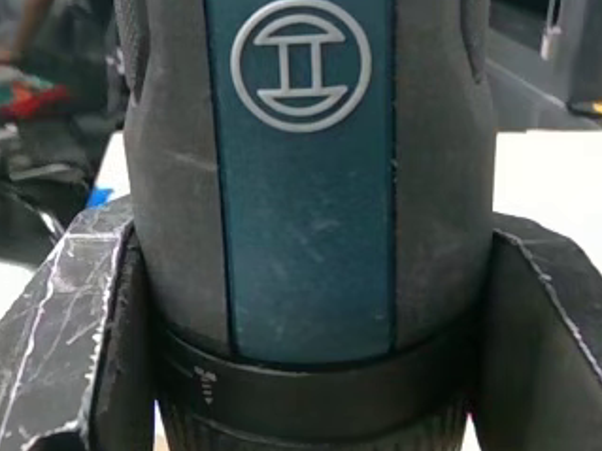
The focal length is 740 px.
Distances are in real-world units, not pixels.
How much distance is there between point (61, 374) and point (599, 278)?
50 mm

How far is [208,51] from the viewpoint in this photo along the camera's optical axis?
0.201ft

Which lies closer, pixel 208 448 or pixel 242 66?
pixel 242 66

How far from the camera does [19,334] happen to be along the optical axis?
0.216 feet

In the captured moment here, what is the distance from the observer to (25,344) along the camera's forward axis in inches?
2.55

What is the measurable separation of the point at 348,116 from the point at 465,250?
2.0 centimetres

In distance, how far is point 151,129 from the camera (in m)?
0.067

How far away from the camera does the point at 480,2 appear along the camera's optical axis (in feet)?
0.217

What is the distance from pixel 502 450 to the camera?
8.4 cm

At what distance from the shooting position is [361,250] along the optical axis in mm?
69

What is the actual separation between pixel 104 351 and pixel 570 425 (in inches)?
1.58

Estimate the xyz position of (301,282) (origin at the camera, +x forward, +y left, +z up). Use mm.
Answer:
(70, 0, -5)

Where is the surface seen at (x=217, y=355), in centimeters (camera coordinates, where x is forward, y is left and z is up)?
(7.5, 0.8, -1.3)

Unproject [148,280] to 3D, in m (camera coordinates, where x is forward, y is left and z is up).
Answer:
(0.077, 0.016, -0.006)

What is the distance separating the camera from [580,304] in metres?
0.070

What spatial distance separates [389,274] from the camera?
0.071 m

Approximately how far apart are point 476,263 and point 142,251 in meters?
0.034

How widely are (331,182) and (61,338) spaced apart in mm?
27

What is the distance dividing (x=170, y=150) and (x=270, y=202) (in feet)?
0.034
